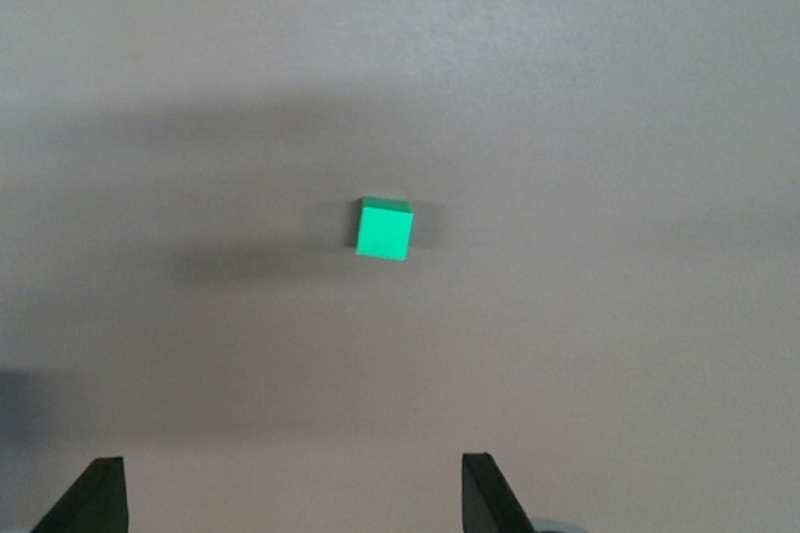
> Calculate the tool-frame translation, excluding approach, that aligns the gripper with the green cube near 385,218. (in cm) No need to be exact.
5 cm to the right, 6 cm up.
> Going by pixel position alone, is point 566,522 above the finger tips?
No.
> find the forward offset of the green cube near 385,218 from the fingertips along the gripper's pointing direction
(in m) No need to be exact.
~0.25 m.
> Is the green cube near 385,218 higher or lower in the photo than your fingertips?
Higher.
